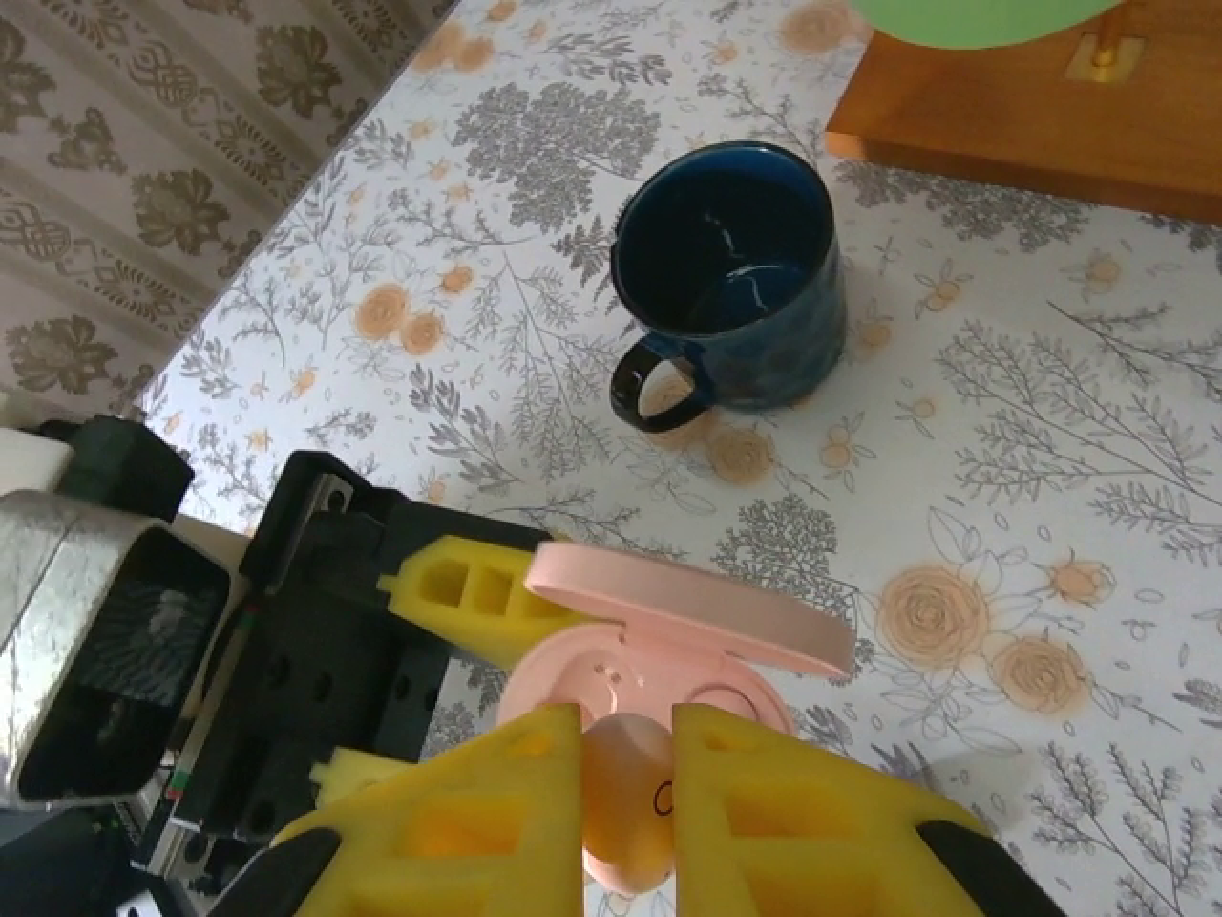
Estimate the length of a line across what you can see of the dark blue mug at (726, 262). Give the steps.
Physical size ~ 11.2 cm
Edges: (725, 142), (729, 407)
Apparent size = sqrt((729 - 725)**2 + (407 - 142)**2) = 265 px
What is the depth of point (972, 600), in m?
0.29
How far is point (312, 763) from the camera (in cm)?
14.9
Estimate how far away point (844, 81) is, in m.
0.40
